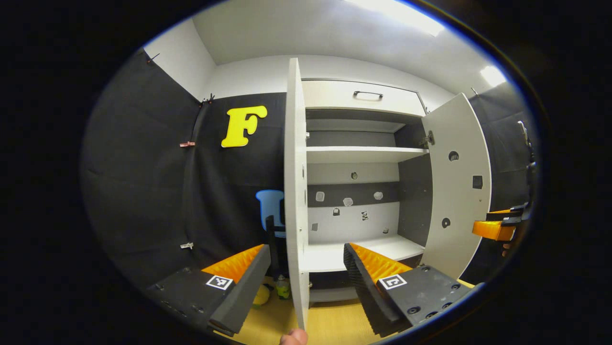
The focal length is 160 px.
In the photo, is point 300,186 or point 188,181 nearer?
point 300,186

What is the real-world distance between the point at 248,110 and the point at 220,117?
0.705 feet

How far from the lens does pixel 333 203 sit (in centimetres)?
74.8

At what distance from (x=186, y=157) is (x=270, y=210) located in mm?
666

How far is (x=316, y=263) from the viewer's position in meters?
0.489

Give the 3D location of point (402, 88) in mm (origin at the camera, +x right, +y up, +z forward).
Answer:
(431, 434, 469)

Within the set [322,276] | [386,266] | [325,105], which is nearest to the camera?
[386,266]

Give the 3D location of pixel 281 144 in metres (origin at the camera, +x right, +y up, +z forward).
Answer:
(-0.132, 0.195, 0.853)

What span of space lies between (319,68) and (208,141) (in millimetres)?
1165

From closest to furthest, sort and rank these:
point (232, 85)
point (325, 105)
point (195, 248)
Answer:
point (325, 105), point (195, 248), point (232, 85)

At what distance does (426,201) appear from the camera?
18.46 inches

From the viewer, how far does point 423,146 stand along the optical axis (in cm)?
47.5

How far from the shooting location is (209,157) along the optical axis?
2.714ft

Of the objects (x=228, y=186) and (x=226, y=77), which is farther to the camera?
(x=226, y=77)

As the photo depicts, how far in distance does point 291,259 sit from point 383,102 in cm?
61.4

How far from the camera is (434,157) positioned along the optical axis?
399mm

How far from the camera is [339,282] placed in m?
0.524

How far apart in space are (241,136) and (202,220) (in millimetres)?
653

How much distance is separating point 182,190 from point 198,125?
518 mm

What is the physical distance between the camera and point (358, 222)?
726mm

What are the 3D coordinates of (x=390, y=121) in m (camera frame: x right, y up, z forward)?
(0.364, 0.258, 0.542)

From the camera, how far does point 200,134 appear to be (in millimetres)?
836

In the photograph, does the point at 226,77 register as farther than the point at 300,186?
Yes
